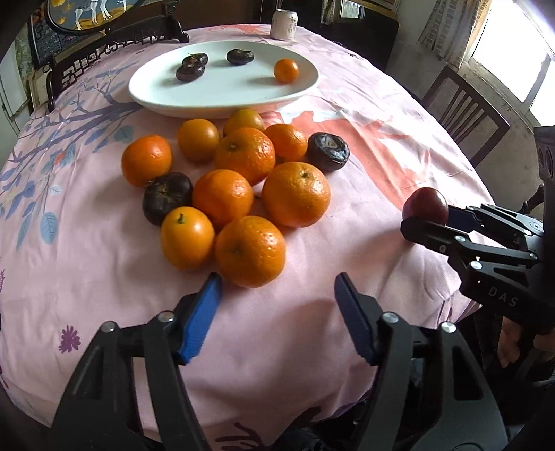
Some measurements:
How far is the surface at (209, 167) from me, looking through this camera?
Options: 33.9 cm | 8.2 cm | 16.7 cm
16.7 cm
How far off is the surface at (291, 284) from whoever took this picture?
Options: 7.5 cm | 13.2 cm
13.2 cm
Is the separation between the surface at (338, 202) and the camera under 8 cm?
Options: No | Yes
No
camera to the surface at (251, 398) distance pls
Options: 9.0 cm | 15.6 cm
9.0 cm
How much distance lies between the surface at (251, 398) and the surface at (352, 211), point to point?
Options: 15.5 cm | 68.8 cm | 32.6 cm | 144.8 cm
15.5 cm
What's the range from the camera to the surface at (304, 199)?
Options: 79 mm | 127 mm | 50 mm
127 mm
